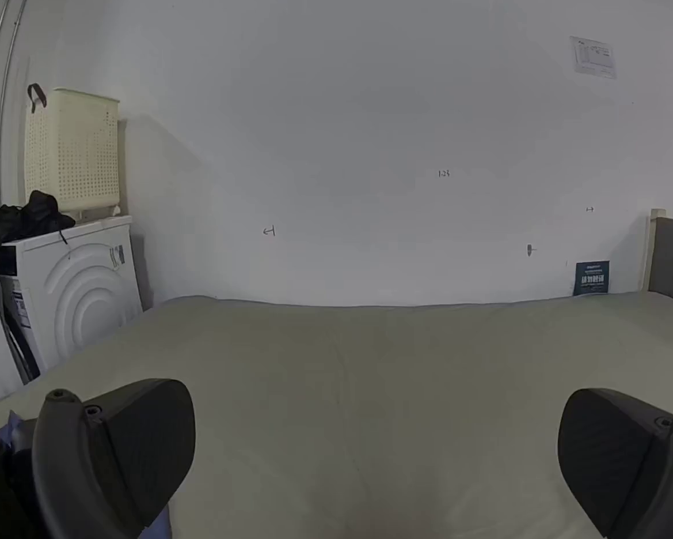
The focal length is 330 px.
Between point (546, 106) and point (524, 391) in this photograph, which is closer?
point (524, 391)

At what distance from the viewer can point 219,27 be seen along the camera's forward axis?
103.0cm

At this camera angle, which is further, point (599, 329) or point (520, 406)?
point (599, 329)

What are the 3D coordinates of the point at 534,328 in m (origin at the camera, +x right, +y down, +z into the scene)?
(0.574, 0.187, 0.834)

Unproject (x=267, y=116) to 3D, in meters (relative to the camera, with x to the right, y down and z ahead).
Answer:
(-0.267, -0.551, 1.099)

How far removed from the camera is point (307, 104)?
1.066m

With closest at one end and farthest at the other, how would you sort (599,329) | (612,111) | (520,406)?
(520,406) → (599,329) → (612,111)

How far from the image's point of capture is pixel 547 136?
0.952 metres

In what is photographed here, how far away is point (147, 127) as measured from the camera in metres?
1.184

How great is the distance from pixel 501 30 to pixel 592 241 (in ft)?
2.965

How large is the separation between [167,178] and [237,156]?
343 millimetres

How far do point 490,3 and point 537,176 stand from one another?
0.700m

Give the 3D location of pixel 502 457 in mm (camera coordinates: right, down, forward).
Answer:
(251, 310, 424)

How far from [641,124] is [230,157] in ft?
5.572

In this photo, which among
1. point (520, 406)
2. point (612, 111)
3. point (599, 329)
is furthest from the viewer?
point (612, 111)

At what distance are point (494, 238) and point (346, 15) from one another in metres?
0.997

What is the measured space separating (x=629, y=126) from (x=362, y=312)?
4.325ft

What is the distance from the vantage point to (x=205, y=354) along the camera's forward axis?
824mm

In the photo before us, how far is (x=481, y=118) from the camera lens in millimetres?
981

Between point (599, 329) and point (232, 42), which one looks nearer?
point (599, 329)

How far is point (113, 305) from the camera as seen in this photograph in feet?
3.520

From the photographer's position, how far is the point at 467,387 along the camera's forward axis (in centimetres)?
62.8

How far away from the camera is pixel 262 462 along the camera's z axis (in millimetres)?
471
